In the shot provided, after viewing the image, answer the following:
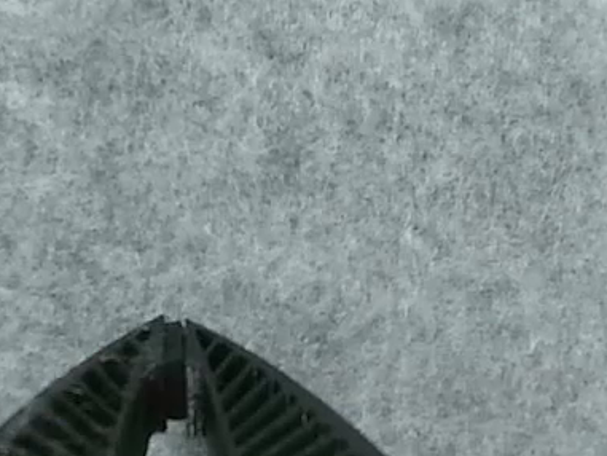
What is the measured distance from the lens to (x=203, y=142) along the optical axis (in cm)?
14.0

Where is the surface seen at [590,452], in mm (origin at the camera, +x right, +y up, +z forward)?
(56, -44, 149)

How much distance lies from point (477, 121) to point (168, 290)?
0.071m

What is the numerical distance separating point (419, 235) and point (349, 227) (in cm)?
1.4

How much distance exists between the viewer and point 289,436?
0.102m

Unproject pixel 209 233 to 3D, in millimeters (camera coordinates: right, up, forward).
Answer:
(-18, -1, 138)

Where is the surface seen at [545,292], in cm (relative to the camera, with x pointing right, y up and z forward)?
(4.8, -1.3, 15.1)

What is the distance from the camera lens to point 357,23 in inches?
5.85

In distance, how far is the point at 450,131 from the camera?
150mm

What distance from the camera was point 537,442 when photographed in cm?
14.7

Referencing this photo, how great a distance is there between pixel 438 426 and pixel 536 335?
1.06 inches

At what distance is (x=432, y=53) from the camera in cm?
15.1

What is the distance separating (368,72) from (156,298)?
0.062 metres

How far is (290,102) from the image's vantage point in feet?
0.473

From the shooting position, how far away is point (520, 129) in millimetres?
153

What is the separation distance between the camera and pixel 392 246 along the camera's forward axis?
5.72 inches

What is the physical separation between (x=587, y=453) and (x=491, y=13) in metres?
0.091

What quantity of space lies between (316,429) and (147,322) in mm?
45
